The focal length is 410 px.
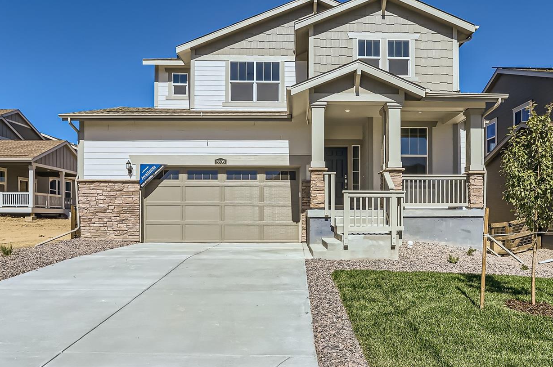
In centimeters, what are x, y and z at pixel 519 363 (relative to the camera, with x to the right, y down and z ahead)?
(236, 175, 385)

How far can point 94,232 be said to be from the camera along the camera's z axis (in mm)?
13298

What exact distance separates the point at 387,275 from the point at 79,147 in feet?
34.0

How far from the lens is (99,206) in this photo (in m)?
13.2

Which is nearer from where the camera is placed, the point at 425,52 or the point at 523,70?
the point at 425,52

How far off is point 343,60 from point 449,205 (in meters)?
5.41

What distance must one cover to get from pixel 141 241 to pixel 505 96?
11463 mm

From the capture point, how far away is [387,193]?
9.38 metres

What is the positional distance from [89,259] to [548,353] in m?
8.95

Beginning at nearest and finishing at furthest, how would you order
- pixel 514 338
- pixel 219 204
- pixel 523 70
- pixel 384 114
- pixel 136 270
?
pixel 514 338 < pixel 136 270 < pixel 384 114 < pixel 219 204 < pixel 523 70

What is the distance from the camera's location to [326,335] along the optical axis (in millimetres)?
4754

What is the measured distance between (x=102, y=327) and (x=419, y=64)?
1112 cm

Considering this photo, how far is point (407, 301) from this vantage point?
5926mm

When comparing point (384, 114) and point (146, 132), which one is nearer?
point (384, 114)

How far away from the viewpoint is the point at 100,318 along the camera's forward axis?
18.0ft

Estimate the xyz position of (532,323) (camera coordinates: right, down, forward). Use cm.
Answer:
(321, 176, 496)

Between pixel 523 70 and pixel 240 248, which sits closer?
pixel 240 248

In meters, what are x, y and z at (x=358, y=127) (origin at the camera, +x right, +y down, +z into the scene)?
(2.73, -1.85, 13.47)

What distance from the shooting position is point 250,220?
12.9 metres

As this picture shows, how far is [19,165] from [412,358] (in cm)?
2617

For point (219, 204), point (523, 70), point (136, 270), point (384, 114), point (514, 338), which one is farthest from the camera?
point (523, 70)

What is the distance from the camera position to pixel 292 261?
916 cm

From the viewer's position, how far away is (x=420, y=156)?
42.6ft
